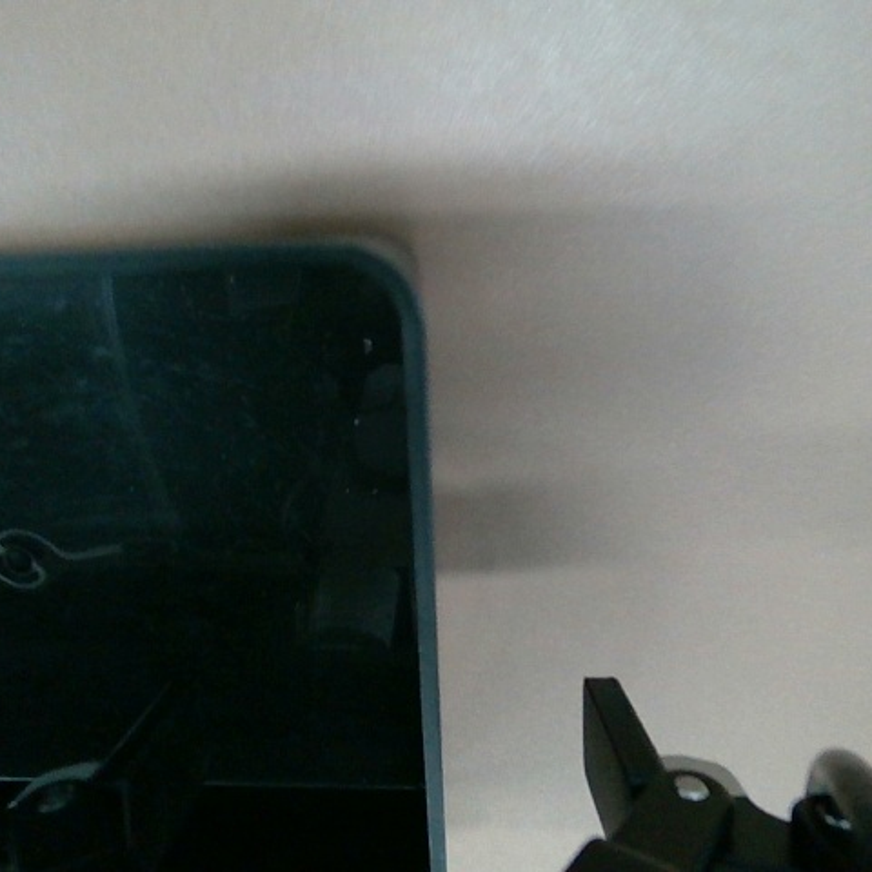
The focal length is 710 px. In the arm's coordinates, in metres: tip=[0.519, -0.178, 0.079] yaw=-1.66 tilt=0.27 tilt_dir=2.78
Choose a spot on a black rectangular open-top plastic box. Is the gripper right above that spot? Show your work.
Black rectangular open-top plastic box: pixel (142, 464)
Where the gripper would land: (415, 572)
Error right in the picture ≈ -0.076 m
Error up in the picture ≈ 0.037 m
Picture right, in the arm's axes = (cos(yaw), sin(yaw)) = (cos(-1.66), sin(-1.66)) = (-0.089, -0.996)
Picture up, in the arm's axes = (-sin(yaw), cos(yaw)) = (0.996, -0.089)
Move = error right × picture right + error up × picture up = -0.076 × (-0.089, -0.996) + 0.037 × (0.996, -0.089) = (0.044, 0.072) m
New position = tip + move = (0.519, -0.178) + (0.044, 0.072) = (0.563, -0.106) m
Length of the move = √(0.044² + 0.072²) = 0.084 m
Lined up (within 0.02 m)? 0.084 ≥ 0.02, so no
